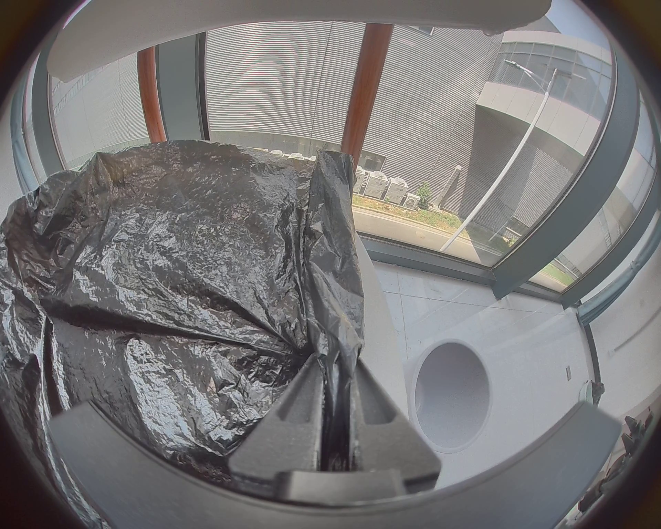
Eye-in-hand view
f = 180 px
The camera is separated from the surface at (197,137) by 0.400 metres.
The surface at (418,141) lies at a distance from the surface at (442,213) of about 0.303 metres.
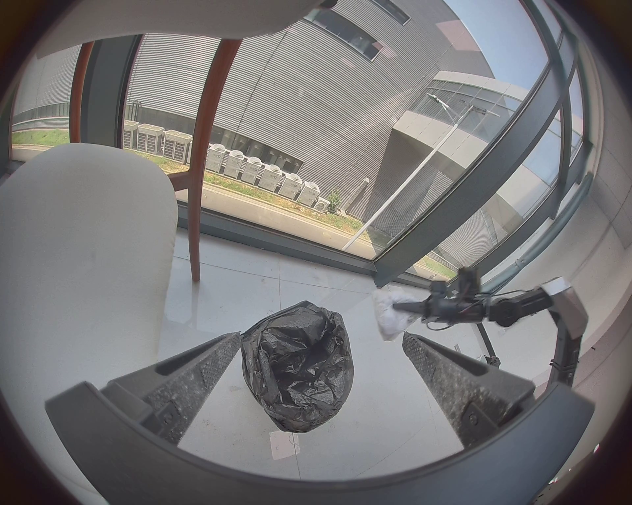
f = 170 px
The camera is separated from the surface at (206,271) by 0.543 metres.
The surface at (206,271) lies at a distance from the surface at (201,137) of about 0.473 metres.
